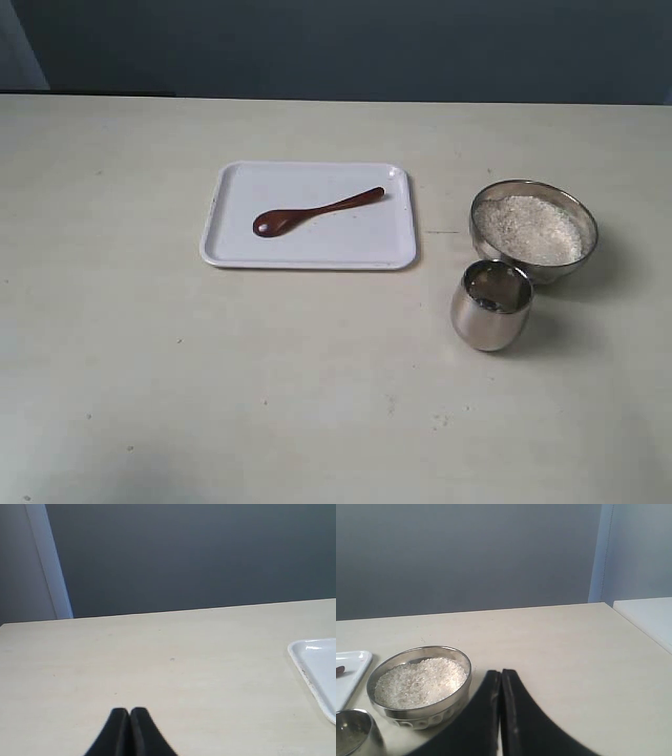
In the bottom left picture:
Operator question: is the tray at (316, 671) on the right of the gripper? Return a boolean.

True

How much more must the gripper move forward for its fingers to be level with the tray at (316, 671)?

Something like 31 cm.

